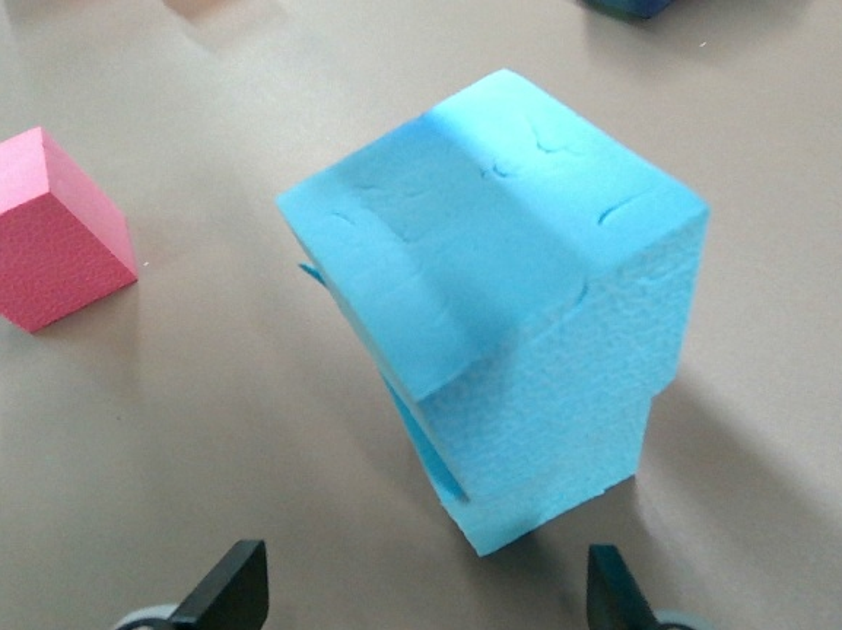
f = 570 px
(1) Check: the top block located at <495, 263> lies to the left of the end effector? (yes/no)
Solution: no
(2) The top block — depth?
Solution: around 4.0 inches
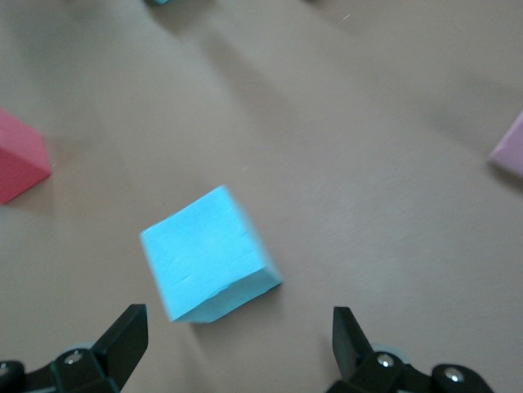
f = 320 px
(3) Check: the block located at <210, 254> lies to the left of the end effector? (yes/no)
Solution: yes
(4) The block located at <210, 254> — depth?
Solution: around 7.2 inches
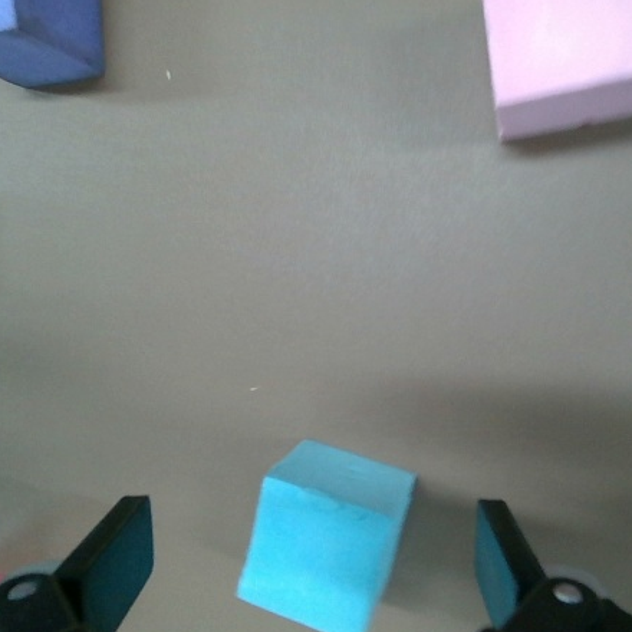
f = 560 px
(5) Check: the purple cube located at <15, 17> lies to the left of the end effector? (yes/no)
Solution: yes
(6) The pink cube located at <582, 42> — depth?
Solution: around 7.9 inches
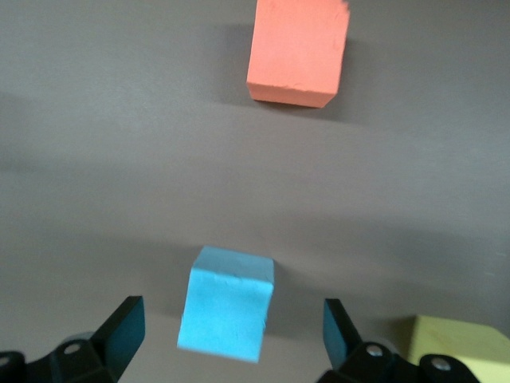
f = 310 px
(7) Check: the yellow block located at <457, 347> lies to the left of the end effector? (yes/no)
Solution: no
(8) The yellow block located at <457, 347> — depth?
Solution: around 9.0 inches
